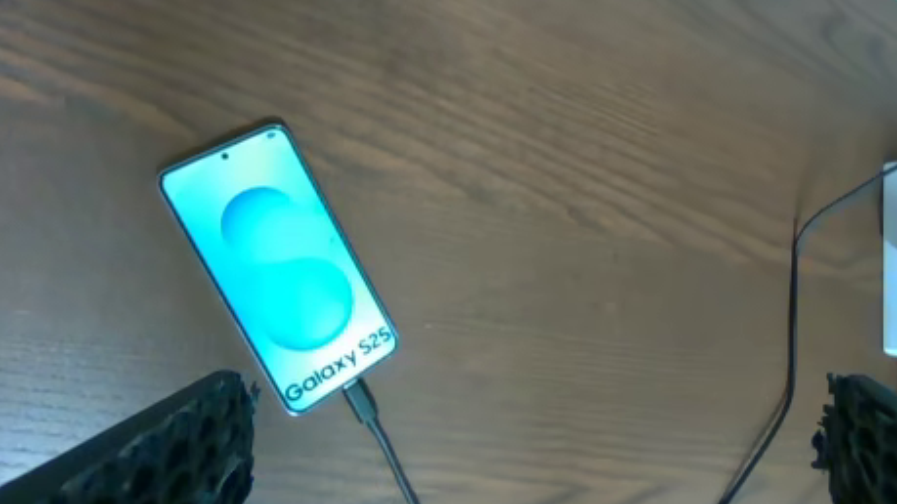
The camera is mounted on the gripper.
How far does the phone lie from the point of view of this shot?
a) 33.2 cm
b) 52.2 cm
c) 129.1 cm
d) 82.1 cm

a)

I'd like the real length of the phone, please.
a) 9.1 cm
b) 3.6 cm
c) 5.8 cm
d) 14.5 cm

d)

